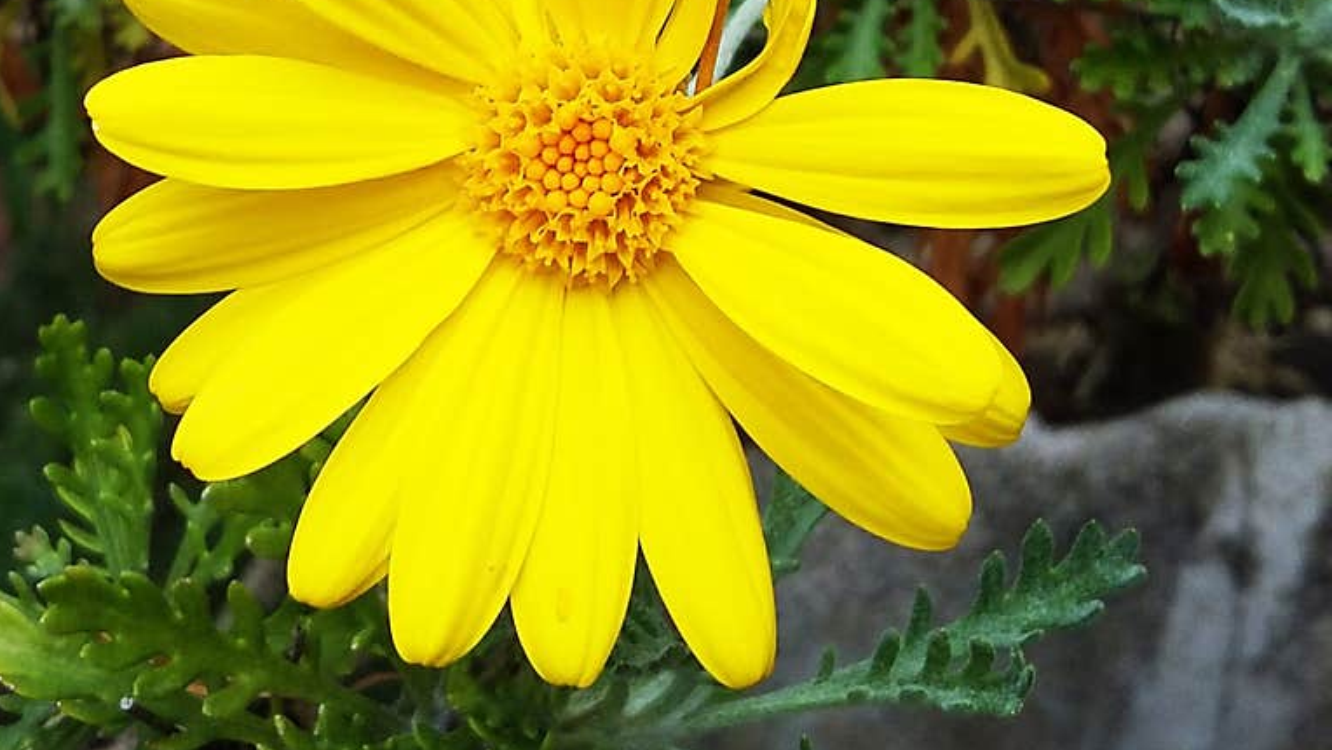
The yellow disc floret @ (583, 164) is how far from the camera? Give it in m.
0.146 m
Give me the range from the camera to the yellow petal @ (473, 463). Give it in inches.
5.5 in
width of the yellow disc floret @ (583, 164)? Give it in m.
0.014 m
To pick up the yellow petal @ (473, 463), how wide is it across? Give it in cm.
0.8 cm
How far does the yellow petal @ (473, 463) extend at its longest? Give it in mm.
24 mm
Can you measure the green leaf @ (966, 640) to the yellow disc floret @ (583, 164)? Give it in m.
0.040 m
